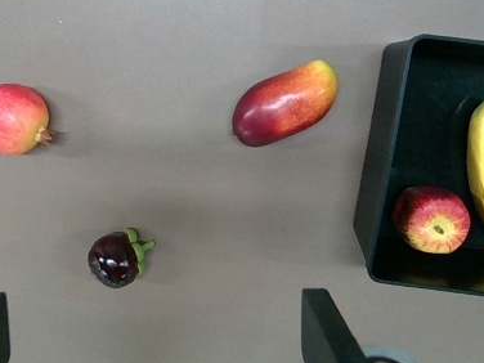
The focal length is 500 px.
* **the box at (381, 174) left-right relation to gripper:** right
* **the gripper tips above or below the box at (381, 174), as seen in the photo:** below
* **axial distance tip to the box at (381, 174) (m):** 0.322
